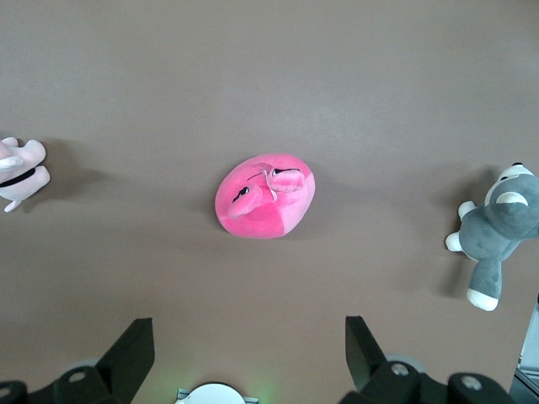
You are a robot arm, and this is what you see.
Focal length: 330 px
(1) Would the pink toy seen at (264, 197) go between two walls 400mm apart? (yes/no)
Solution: yes
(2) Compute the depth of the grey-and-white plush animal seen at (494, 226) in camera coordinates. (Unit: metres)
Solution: 0.599m
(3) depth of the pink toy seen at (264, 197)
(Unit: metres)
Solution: 0.523m
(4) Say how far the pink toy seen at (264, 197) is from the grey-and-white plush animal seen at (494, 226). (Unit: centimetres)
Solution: 43.5cm
